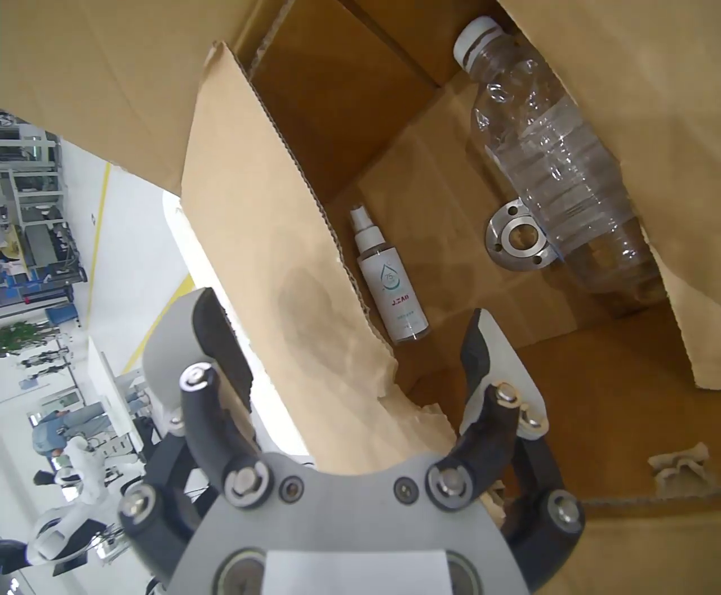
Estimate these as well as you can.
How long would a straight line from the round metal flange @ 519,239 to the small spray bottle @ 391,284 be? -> Approx. 4.4 inches
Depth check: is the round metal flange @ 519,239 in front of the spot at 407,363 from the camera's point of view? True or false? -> True
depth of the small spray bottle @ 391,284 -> Approx. 10.1 inches
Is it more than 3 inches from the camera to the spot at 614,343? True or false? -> True
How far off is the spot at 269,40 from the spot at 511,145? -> Approx. 6.1 inches
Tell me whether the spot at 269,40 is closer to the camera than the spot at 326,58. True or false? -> True
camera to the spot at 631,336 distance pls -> Approx. 6.5 inches
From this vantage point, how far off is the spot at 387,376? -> Approx. 4.6 inches
